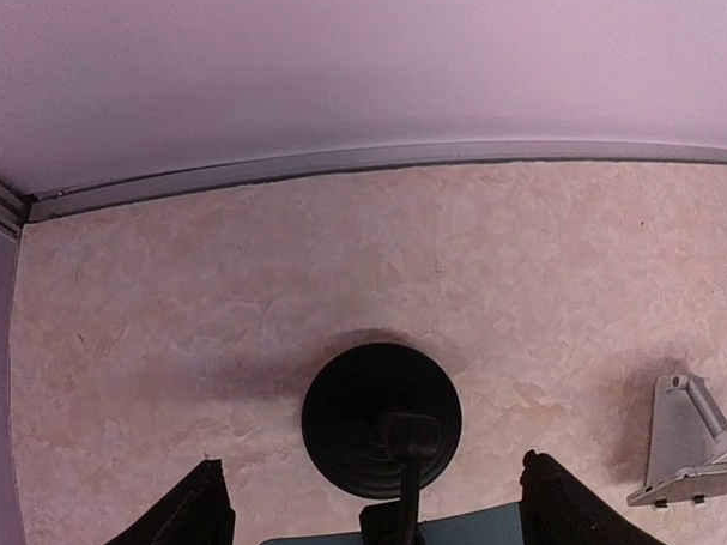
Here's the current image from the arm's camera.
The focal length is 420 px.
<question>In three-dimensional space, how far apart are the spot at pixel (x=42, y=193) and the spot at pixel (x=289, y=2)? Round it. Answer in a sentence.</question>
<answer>A string stretched from the spot at pixel (x=42, y=193) to the spot at pixel (x=289, y=2) would measure 34 cm.</answer>
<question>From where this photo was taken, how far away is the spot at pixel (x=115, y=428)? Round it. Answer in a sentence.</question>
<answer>Seen from the camera, the spot at pixel (x=115, y=428) lies at a depth of 28 cm.</answer>
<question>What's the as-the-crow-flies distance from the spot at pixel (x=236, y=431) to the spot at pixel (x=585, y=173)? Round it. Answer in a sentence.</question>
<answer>A string stretched from the spot at pixel (x=236, y=431) to the spot at pixel (x=585, y=173) would measure 38 cm.</answer>
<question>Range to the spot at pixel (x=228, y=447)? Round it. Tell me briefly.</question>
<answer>The depth of the spot at pixel (x=228, y=447) is 28 cm.</answer>
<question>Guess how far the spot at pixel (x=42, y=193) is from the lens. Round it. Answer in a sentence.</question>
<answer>The depth at the spot at pixel (x=42, y=193) is 35 cm.</answer>
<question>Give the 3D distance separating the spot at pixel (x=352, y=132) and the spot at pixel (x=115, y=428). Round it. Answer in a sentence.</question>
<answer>The estimated distance from the spot at pixel (x=115, y=428) to the spot at pixel (x=352, y=132) is 32 cm.</answer>
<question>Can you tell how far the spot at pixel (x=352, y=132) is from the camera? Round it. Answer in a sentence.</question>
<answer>The spot at pixel (x=352, y=132) is at a depth of 36 cm.</answer>
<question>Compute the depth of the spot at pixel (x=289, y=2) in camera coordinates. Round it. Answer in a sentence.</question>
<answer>From the lens, the spot at pixel (x=289, y=2) is about 22 cm away.</answer>
